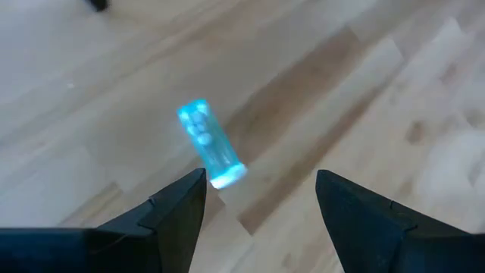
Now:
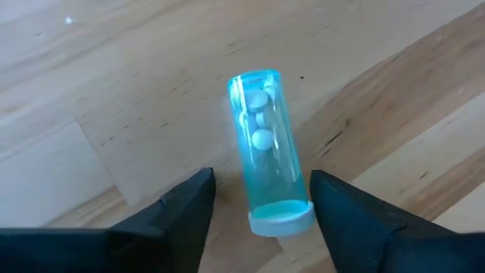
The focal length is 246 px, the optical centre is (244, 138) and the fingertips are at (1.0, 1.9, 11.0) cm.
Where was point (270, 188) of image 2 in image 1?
[219, 162]
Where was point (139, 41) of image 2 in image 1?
[116, 93]
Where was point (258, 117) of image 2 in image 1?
[199, 127]
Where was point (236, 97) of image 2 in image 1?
[183, 118]
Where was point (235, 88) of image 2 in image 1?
[182, 114]
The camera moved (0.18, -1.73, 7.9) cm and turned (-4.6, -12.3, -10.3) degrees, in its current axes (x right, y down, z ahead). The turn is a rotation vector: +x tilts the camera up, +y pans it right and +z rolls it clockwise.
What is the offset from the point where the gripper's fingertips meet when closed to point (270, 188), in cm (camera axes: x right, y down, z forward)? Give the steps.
Same point in image 1: (219, 162)
Lens distortion: small
With the camera's turn undone = (219, 162) rotated by (4.6, 12.3, 10.3) degrees = (270, 142)
Parallax in y = 142 - 188 = -46 px
Pixels from centre = 142 - 138 = 4 px
Depth = (focal length * move down - pixels from centre * move ahead) / parallax = (246 * (-1.73) - 4 * 7.9) / (-46) = (-425.58 - 31.6) / (-46) = -457.18 / (-46) = 9.9 cm
Right of the camera = (x - centre x) * depth / focal length = (270 - 244) * 9.9 / 246 = 1.0 cm
Down from the camera = (y - centre y) * depth / focal length = (188 - 138) * 9.9 / 246 = 2.0 cm
From the fingertips = (right, down, depth) - fingertips = (1.0, 2.0, 9.9) - (1.0, 1.9, 11.0) = (0.0, 0.1, -1.1) cm
Between the fingers? yes
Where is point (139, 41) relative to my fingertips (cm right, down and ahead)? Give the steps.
Same point in image 1: (116, 93)
Lens distortion: small
With the camera's turn undone = (116, 93) rotated by (4.6, 12.3, 10.3) degrees = (186, 60)
Parallax in x = 186 - 139 = 47 px
Pixels from centre = 186 - 244 = -58 px
Depth = (focal length * move right - pixels from centre * move ahead) / parallax = (246 * 0.18 - (-58) * 7.9) / 47 = (44.28 - (-458.2)) / 47 = 502.48 / 47 = 10.7 cm
Right of the camera = (x - centre x) * depth / focal length = (139 - 244) * 10.7 / 246 = -4.6 cm
Down from the camera = (y - centre y) * depth / focal length = (41 - 138) * 10.7 / 246 = -4.2 cm
From the fingertips = (right, down, depth) - fingertips = (-4.6, -4.2, 10.7) - (1.0, 1.9, 11.0) = (-5.6, -6.1, -0.3) cm
Between the fingers? no
